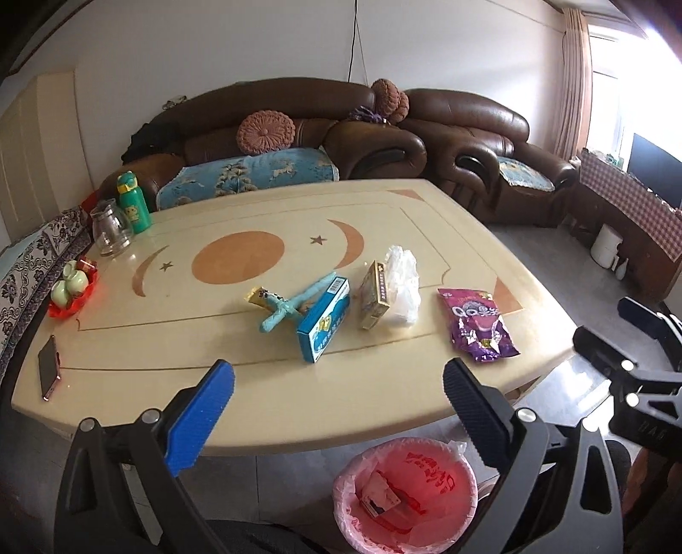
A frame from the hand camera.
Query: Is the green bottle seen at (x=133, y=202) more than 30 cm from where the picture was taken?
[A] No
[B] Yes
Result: B
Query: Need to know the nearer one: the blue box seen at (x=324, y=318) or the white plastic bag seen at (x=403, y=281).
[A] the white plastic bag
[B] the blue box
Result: B
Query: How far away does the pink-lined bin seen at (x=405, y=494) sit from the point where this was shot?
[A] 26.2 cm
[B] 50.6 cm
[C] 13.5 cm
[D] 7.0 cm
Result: B
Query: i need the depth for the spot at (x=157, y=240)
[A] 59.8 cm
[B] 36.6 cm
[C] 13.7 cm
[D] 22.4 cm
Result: A
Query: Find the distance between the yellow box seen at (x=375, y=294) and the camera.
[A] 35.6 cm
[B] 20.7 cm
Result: A
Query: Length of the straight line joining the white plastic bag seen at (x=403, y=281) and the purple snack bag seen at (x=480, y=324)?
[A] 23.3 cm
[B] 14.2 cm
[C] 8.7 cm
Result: B
